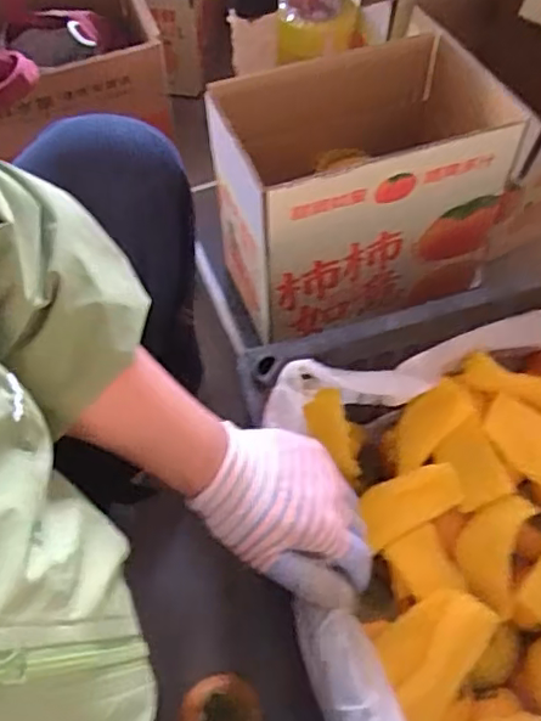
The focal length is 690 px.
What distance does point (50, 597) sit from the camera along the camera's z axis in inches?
11.22

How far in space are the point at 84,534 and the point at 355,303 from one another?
0.472 m

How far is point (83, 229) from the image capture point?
0.412m

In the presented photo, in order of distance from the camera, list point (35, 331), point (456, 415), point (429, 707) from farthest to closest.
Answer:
point (456, 415) > point (429, 707) > point (35, 331)

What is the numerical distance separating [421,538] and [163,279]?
0.319 m

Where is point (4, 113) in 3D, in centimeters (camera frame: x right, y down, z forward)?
(-32.1, -29.9, 79.7)

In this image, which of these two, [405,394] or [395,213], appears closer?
[405,394]

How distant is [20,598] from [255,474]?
0.700ft

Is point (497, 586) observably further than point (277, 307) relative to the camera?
No

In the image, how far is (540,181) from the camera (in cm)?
87.1

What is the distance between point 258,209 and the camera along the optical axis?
0.623 m

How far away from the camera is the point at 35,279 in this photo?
14.53 inches

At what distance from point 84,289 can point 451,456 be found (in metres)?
0.389

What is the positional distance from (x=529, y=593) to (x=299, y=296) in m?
0.341

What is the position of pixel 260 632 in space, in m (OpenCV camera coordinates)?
(-0.011, 0.274, 0.748)

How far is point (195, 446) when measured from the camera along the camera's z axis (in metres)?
0.443

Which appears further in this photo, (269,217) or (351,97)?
(351,97)

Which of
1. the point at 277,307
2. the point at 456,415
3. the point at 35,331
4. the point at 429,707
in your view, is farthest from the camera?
the point at 277,307

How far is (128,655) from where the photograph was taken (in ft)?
1.122

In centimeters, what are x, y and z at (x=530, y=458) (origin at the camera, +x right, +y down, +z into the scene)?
(22.6, 8.2, 62.0)

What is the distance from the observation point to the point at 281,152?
28.38 inches

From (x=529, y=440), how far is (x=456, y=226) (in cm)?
23.5

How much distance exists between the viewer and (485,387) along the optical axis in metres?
0.657
